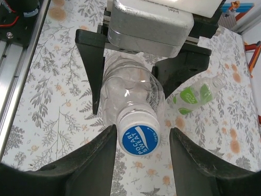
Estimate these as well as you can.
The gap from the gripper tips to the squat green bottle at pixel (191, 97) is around 34.8 cm.
